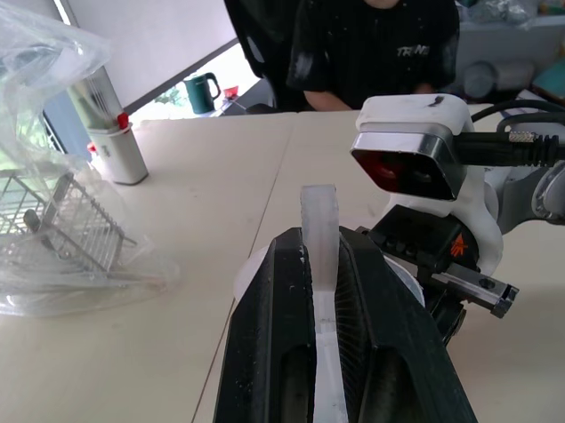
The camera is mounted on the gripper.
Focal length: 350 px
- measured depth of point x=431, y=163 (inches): 5.6
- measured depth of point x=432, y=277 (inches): 6.6
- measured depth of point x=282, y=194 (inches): 20.3
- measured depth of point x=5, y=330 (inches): 14.3
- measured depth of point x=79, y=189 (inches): 13.8
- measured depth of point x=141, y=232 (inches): 18.3
